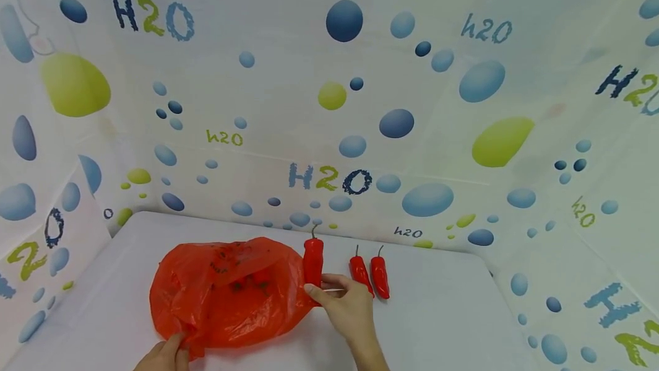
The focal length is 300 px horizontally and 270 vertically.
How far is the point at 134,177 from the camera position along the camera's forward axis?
2.420 feet

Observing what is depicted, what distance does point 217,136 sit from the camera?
24.75 inches

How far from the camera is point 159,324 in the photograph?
51.6 cm

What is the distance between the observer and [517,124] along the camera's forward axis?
0.611 metres

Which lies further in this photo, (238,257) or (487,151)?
(487,151)

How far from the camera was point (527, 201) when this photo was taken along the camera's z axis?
761mm

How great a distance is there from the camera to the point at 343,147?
64.3 centimetres

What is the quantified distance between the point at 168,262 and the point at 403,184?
1.795 ft

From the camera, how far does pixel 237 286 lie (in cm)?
61.8

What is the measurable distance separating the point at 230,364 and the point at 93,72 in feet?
2.163

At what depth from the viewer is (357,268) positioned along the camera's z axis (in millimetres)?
734

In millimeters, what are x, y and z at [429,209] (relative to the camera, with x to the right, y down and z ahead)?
(260, 70, 786)

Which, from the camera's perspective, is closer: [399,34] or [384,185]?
[399,34]

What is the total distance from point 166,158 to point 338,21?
491mm

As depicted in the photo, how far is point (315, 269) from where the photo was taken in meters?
0.511

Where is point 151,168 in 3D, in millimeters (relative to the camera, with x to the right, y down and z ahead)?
(-443, -48, 713)

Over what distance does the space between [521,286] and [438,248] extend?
0.745 ft

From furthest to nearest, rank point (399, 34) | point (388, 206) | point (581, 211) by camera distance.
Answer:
point (388, 206) > point (581, 211) > point (399, 34)

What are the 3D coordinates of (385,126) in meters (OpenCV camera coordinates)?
(0.113, -0.131, 0.610)

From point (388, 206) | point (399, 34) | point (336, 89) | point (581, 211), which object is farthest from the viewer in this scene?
point (388, 206)

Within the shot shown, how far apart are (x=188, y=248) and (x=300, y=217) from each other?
316mm

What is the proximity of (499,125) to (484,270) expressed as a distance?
48.0cm
